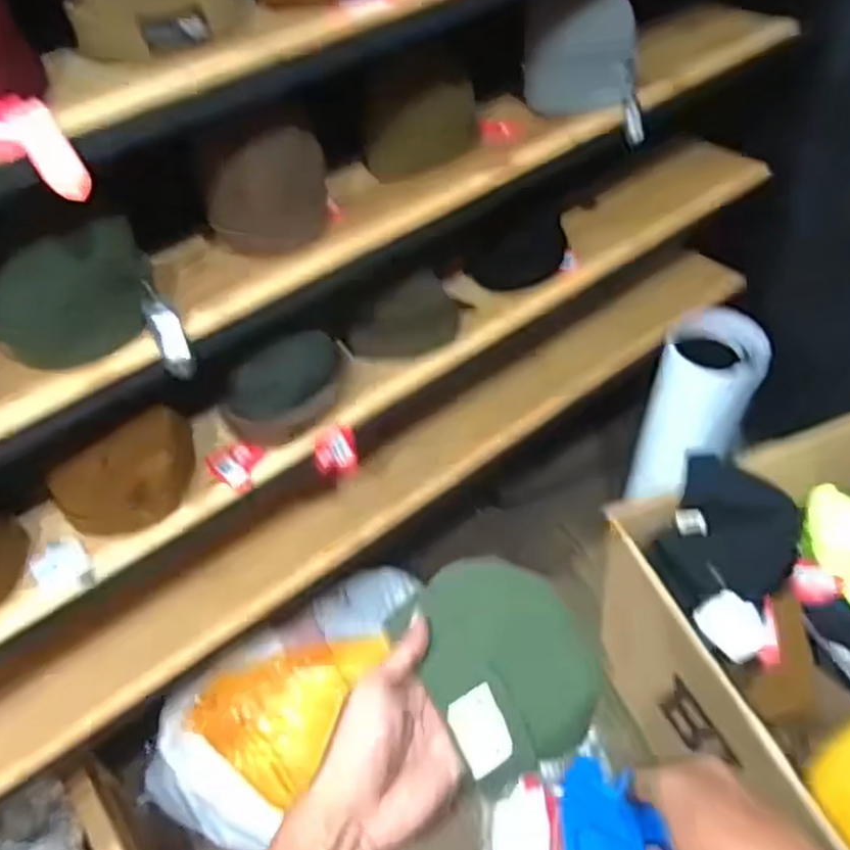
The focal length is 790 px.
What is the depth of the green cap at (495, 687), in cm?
53.1
